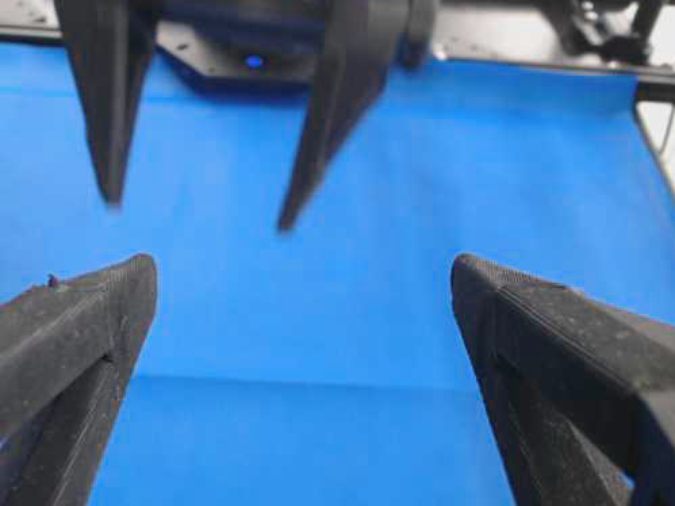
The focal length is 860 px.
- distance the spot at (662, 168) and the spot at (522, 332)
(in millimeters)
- 592 millimeters or so.
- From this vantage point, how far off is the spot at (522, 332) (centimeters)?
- Roughly 12.7 centimeters.
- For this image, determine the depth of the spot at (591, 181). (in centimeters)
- I'd say 65.4 centimeters.
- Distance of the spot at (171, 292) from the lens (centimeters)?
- The depth is 53.2 centimeters.
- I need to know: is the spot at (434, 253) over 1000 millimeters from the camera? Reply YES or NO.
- NO
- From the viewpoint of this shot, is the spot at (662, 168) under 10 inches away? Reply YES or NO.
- NO
